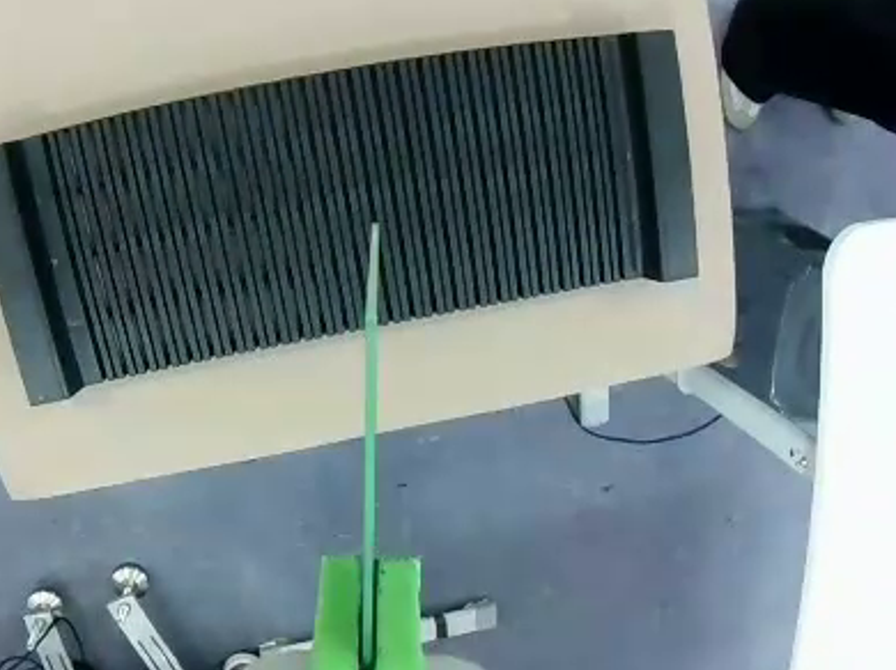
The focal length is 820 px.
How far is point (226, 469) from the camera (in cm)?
161.2
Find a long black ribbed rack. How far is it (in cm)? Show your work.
Position in the image: (191, 230)
Endpoints: (314, 76), (360, 310)
Size in the image = √((360 − 314)² + (310 − 76)²) = 238 px
Physical size ≈ 16.3 cm
Depth = focal length × physical size ÷ size in the image = 820 × 16.3 ÷ 238 = 56.2 cm
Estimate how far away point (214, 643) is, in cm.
175.1
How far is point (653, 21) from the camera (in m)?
0.538
